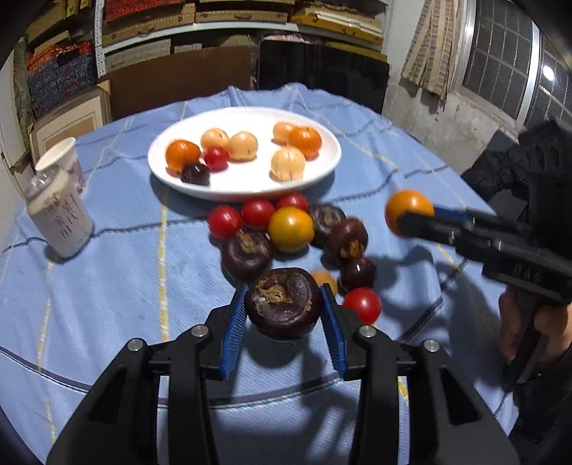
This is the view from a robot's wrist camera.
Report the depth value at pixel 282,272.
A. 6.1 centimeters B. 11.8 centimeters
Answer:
B
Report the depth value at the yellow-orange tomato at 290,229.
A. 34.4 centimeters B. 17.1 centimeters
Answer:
B
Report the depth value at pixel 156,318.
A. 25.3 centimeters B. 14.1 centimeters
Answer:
B
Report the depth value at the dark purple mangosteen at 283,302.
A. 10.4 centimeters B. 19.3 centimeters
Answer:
A
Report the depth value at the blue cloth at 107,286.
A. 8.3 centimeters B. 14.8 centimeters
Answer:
B
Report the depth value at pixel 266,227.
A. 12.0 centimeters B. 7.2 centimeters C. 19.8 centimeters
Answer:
C
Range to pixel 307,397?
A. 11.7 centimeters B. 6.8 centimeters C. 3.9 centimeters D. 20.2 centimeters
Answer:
A
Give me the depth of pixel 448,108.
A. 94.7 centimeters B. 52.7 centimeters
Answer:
A
